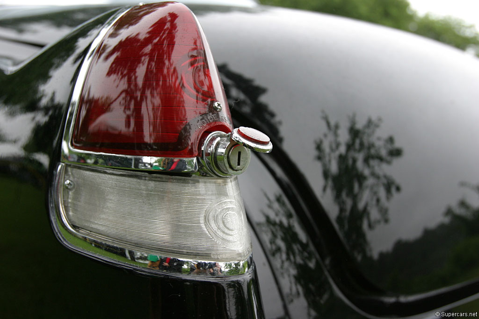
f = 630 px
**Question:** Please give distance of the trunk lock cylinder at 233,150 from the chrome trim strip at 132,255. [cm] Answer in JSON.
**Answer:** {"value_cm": 8.1}

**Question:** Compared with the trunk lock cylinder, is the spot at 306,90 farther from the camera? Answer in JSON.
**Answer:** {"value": true}

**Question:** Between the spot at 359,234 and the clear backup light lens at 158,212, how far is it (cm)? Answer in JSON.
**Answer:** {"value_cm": 17.4}

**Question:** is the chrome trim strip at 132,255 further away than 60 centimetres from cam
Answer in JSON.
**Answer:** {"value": false}

